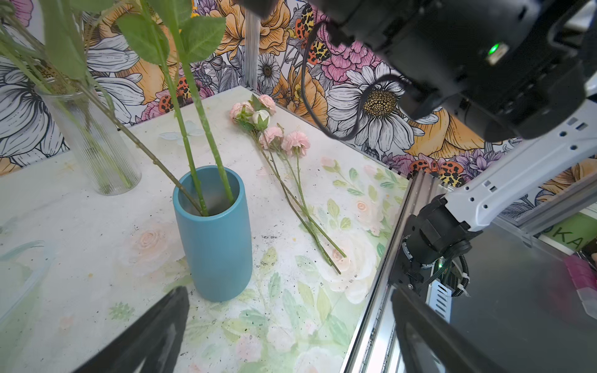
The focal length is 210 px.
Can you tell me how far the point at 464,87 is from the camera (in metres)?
0.116

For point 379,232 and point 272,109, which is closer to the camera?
point 379,232

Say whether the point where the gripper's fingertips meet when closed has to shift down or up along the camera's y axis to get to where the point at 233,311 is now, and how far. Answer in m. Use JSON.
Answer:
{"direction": "down", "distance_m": 0.149}

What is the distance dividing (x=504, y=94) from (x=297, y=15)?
0.723 m

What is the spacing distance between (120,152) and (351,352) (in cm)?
54.4

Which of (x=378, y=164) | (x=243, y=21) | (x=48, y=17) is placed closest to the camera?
(x=48, y=17)

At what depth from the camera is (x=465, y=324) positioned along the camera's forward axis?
0.387m

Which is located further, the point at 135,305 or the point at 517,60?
the point at 135,305

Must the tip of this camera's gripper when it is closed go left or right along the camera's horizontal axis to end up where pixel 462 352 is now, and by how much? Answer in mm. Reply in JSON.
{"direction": "right", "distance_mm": 49}

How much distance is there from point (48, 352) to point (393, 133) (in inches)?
33.06

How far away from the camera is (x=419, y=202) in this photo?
0.578 m

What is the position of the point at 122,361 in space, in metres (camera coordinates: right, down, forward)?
(-0.049, 0.049, 0.060)

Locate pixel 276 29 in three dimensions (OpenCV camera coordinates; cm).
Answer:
(-5.3, -49.4, 73.4)

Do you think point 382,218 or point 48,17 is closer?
point 48,17

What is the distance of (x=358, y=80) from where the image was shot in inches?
26.00

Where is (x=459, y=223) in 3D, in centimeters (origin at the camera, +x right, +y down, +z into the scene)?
(28.3, 6.8, 35.4)

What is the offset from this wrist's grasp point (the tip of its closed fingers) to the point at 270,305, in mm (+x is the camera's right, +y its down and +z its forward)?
(-36, 147, 260)

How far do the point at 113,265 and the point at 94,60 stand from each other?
434 millimetres

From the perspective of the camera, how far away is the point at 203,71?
715 millimetres

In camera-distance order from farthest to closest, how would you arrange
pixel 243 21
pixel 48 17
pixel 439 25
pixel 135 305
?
pixel 243 21, pixel 135 305, pixel 48 17, pixel 439 25

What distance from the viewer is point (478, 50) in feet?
0.324

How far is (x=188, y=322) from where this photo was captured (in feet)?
1.050

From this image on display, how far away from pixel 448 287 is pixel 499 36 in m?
0.485

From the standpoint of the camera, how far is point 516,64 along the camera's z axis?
10.5 centimetres

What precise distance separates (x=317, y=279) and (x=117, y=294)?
32.7 centimetres

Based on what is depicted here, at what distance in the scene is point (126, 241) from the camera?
1.251 ft

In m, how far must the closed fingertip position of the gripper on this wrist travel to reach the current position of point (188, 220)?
0.143
